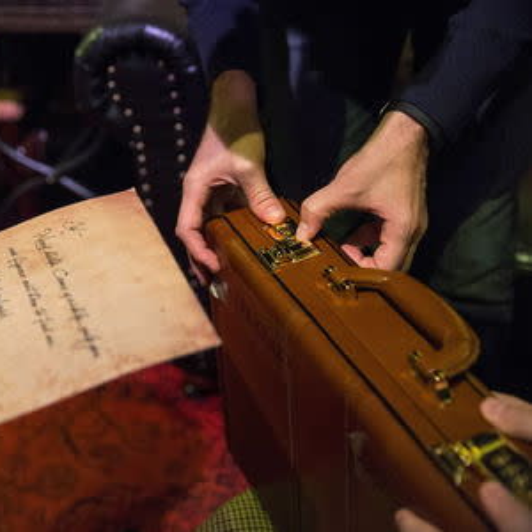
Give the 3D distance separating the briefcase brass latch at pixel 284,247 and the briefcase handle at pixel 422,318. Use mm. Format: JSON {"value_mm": 140}
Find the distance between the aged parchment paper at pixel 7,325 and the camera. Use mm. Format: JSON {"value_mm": 778}
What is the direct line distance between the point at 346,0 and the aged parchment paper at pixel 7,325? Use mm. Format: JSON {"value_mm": 493}
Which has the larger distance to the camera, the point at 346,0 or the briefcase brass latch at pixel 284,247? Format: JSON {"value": "point at 346,0"}
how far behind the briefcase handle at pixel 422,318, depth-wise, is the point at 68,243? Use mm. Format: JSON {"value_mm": 109}
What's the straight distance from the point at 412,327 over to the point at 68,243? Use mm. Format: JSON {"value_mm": 267}
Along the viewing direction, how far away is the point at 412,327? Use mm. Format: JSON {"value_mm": 743}
